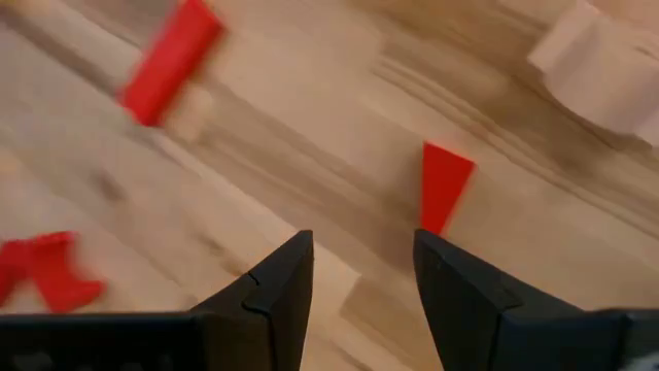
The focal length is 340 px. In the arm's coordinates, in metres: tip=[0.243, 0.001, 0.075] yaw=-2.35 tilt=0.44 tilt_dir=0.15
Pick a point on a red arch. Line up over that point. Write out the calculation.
Red arch: pixel (46, 273)
Where the gripper would land: (410, 204)
Offset right in the picture: about -0.283 m
Offset up in the picture: about -0.067 m
Picture right, in the arm's axes = (cos(yaw), sin(yaw)) = (cos(-2.35), sin(-2.35)) = (-0.703, -0.711)
Picture up, in the arm's axes = (-sin(yaw), cos(yaw)) = (0.711, -0.703)
Move = offset right * picture right + offset up * picture up = -0.283 * (-0.703, -0.711) + (-0.067) * (0.711, -0.703) = (0.151, 0.248) m
Goal = tip + move = (0.243, 0.001) + (0.151, 0.248) = (0.394, 0.249) m
Distance to move = sqrt(0.151^2 + 0.248^2) = 0.290 m
Lined up to begin with (within 0.02 m)? 0.290 >= 0.02, so no
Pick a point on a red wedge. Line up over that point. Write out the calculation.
Red wedge: pixel (443, 186)
Where the gripper would land: (410, 204)
Offset right in the picture: about 0.018 m
Offset up in the picture: about 0.012 m
Picture right, in the arm's axes = (cos(yaw), sin(yaw)) = (cos(-2.35), sin(-2.35)) = (-0.703, -0.711)
Picture up, in the arm's axes = (-sin(yaw), cos(yaw)) = (0.711, -0.703)
Move = offset right * picture right + offset up * picture up = 0.018 * (-0.703, -0.711) + 0.012 * (0.711, -0.703) = (-0.004, -0.021) m
Goal = tip + move = (0.243, 0.001) + (-0.004, -0.021) = (0.239, -0.020) m
Distance to move = sqrt((-0.004)^2 + (-0.021)^2) = 0.021 m
Lined up to begin with (within 0.02 m)? 0.021 >= 0.02, so no
